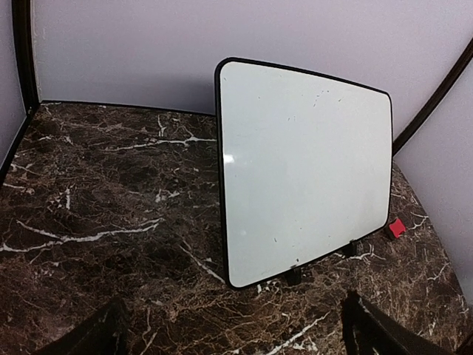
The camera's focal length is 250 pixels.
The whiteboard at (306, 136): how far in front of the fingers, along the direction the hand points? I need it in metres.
~0.276 metres

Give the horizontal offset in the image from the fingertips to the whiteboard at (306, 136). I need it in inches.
right: 4.1 inches

